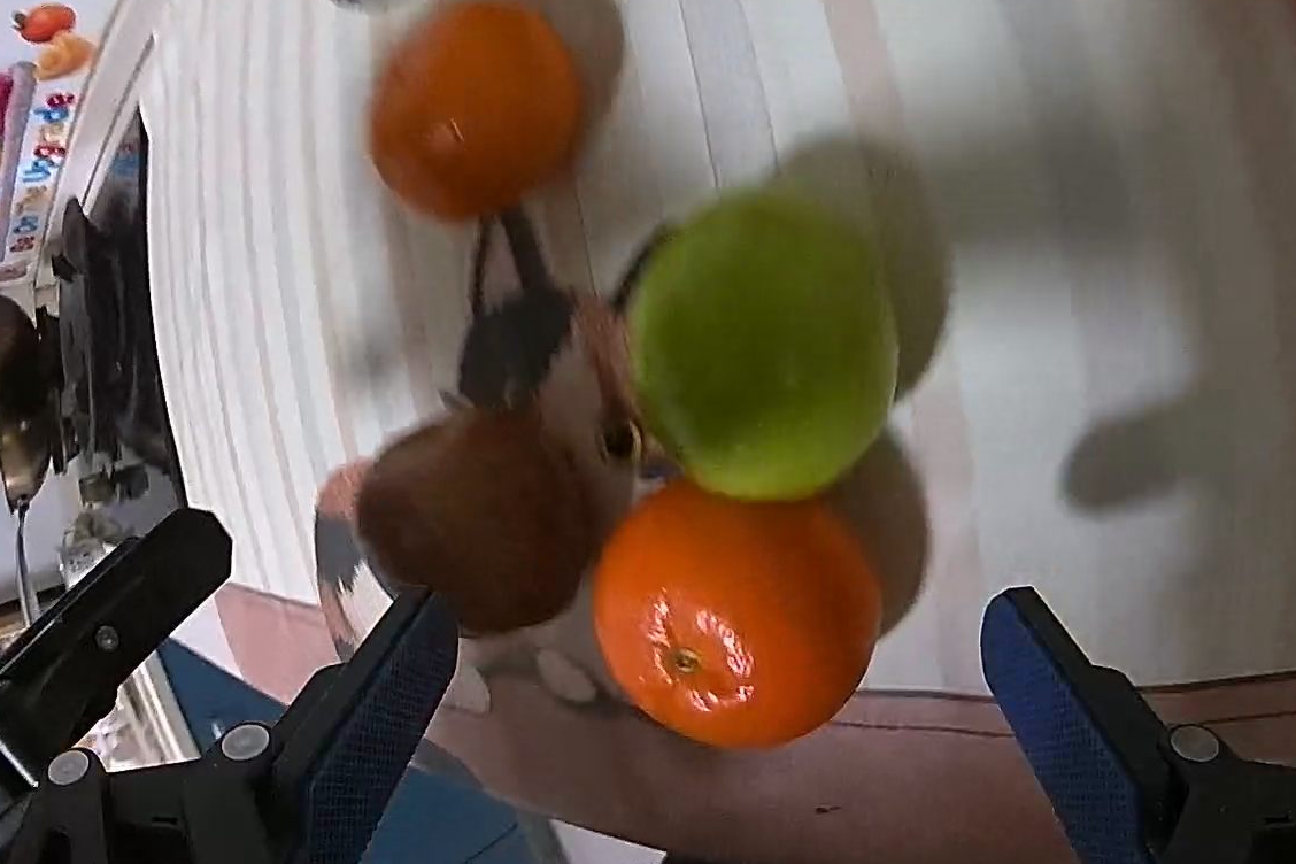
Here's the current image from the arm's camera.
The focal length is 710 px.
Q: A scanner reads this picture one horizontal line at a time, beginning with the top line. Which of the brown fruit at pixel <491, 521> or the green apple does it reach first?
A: the green apple
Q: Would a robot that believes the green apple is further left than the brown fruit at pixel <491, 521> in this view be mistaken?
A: yes
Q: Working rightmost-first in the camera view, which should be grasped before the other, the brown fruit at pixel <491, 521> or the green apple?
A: the green apple
